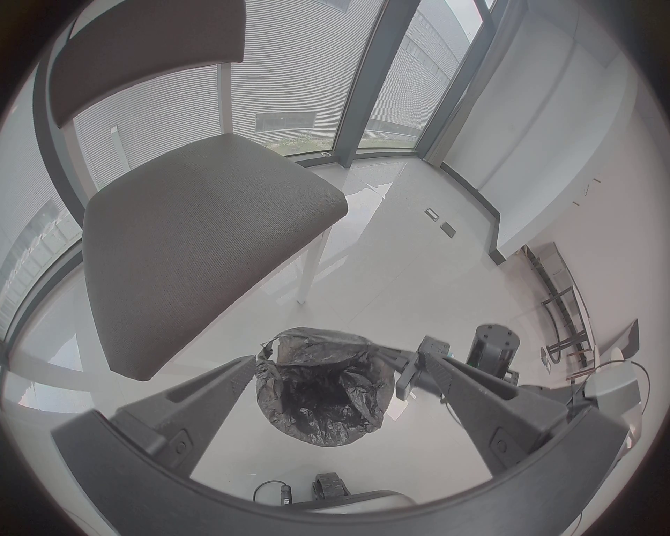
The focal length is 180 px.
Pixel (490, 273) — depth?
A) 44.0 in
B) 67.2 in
A
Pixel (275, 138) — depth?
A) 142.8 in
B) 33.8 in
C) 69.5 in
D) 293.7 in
B
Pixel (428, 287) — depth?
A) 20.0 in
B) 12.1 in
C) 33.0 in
C
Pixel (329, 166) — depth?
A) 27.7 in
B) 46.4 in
B
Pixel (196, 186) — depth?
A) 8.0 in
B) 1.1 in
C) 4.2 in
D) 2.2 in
A
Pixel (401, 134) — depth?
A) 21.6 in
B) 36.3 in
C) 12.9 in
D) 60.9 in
D
